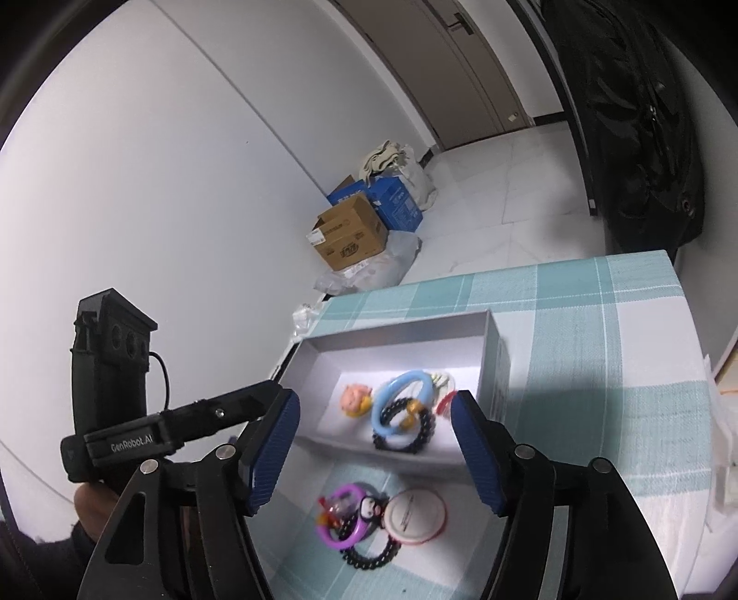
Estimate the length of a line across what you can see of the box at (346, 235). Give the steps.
True size ≈ 29.3 cm
Edge pixels: (319, 253), (377, 215)
Size in the image = sqrt((377 - 319)^2 + (253 - 215)^2) = 69 px
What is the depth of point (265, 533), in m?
0.203
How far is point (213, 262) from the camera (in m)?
0.911
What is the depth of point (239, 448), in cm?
7.4
